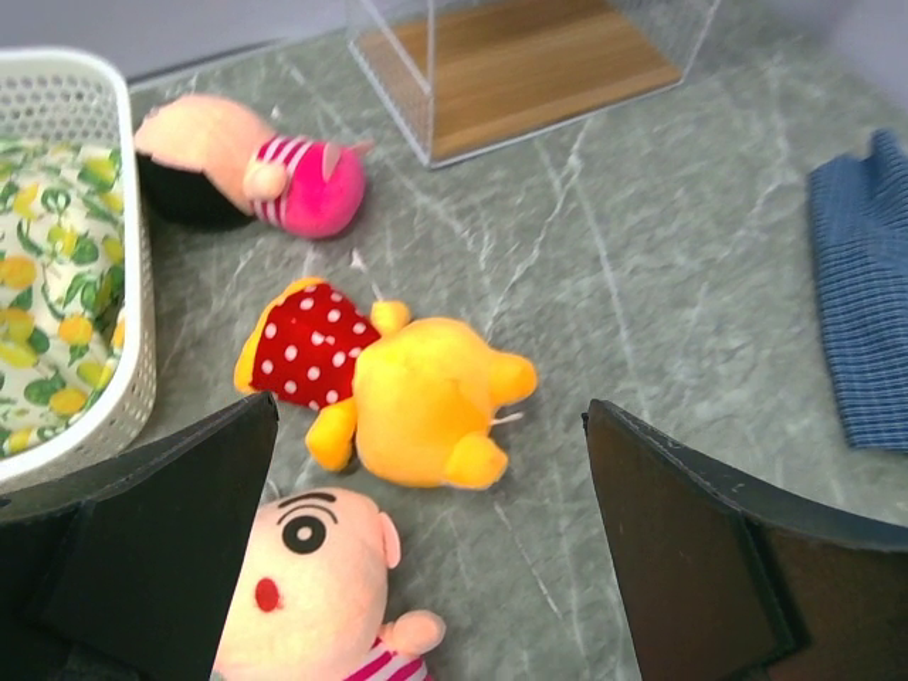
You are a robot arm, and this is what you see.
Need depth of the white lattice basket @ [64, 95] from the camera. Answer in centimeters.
45.2 cm
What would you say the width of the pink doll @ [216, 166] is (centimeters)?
8.8 cm
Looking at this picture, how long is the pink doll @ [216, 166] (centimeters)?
16.4 cm
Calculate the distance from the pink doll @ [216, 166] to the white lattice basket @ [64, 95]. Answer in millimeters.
168 mm
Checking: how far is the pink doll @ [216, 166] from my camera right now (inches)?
16.1 in
